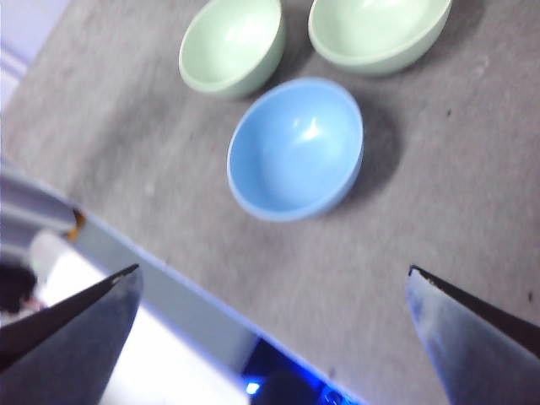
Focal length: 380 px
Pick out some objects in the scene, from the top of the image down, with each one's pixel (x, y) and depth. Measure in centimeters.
1. light green bowl: [366, 37], 41.4 cm
2. light green bowl: [230, 48], 49.0 cm
3. blue bowl: [297, 151], 40.5 cm

